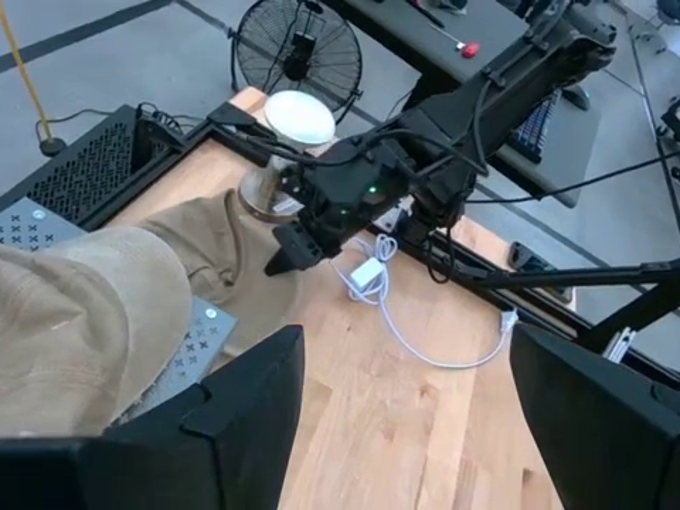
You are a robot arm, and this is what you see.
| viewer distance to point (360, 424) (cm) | 55.1 |
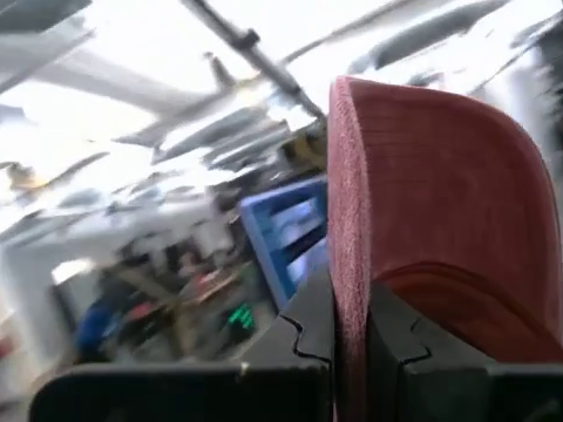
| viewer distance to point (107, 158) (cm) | 507.3 |
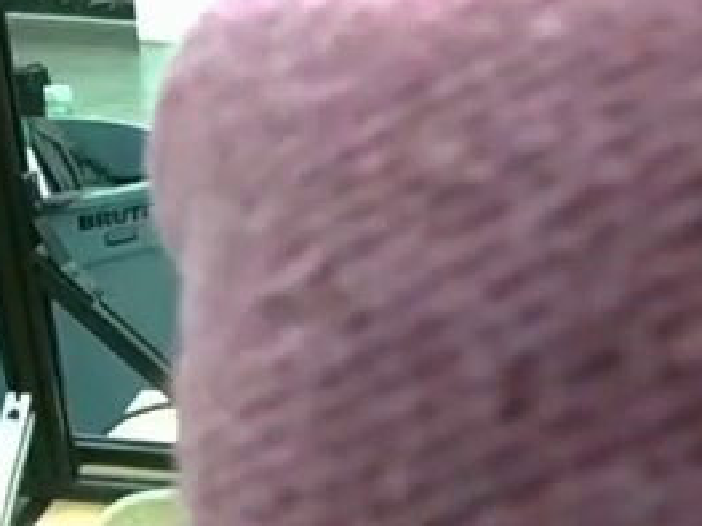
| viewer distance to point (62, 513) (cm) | 79.1 |
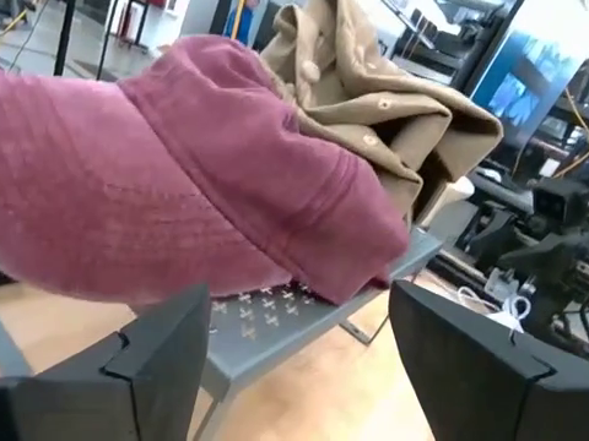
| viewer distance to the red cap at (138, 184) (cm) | 13.1 |
